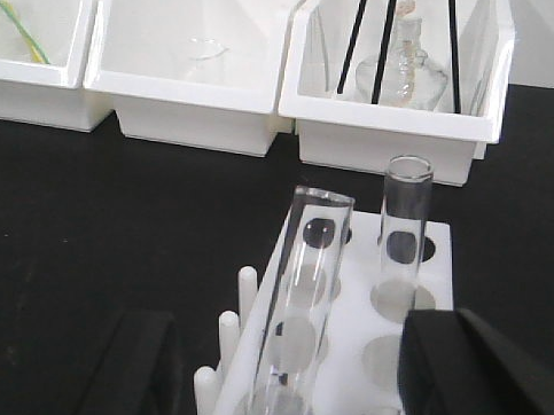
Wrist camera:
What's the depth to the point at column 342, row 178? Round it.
44 centimeters.
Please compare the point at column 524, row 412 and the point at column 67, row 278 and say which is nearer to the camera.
The point at column 524, row 412.
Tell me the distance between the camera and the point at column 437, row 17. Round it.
48 centimeters.
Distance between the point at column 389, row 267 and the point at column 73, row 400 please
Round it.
13 centimeters.
